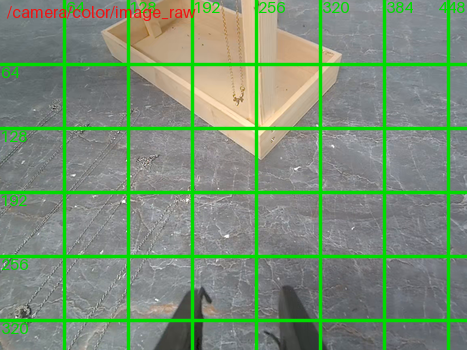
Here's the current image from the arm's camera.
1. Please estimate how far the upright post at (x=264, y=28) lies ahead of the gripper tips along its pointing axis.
16.4cm
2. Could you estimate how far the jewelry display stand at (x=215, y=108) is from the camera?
29.6cm
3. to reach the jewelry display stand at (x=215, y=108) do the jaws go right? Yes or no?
no
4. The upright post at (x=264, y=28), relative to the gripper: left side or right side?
right
